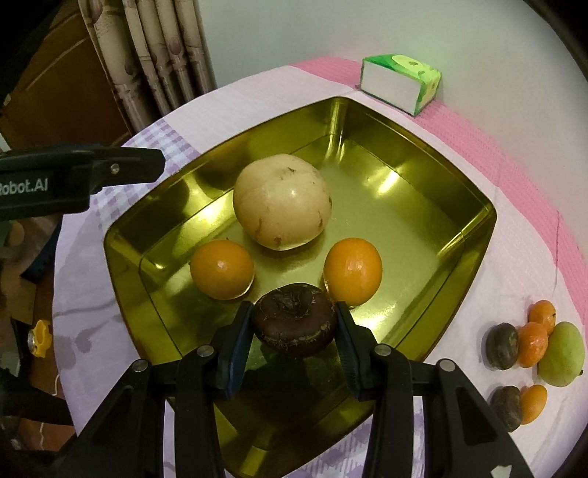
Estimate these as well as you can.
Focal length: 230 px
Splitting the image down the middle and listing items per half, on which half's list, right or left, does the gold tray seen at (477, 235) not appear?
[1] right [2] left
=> [2]
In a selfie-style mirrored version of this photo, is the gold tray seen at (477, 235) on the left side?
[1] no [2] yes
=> [2]
